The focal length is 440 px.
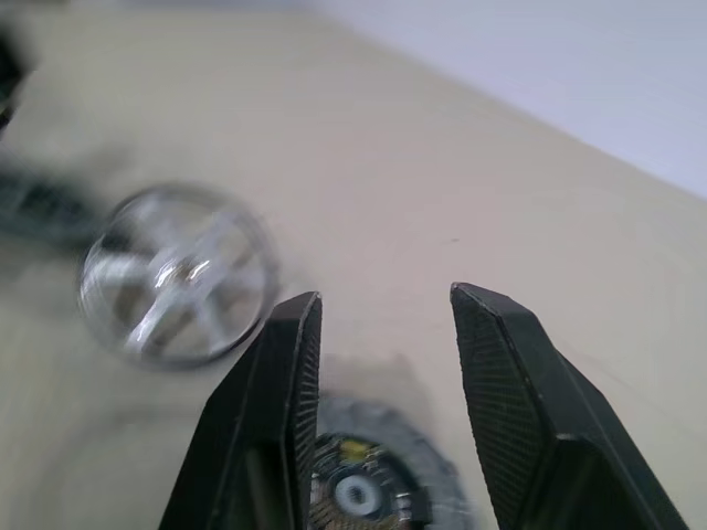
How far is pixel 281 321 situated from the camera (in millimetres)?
77

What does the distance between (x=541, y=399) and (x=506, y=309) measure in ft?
0.066

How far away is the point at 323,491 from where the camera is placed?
16.9cm

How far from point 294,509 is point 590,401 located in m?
0.046

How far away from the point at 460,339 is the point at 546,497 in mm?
39

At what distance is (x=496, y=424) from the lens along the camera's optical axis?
0.073 metres

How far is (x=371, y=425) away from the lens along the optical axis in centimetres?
19.6

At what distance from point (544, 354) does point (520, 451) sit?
0.049ft

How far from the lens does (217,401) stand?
65 mm

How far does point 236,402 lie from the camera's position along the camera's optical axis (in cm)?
6.4

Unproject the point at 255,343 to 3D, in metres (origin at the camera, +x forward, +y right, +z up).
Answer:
(0.074, -0.016, -0.013)

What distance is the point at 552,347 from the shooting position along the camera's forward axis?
0.069 meters

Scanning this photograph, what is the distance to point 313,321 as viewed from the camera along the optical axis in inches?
3.38

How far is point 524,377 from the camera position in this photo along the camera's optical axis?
0.065 meters

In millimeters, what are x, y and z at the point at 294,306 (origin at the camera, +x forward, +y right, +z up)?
(85, -11, -8)

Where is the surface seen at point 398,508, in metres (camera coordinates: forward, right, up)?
(0.170, 0.019, -0.096)

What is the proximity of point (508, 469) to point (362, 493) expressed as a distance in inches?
4.77

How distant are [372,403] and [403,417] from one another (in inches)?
0.65
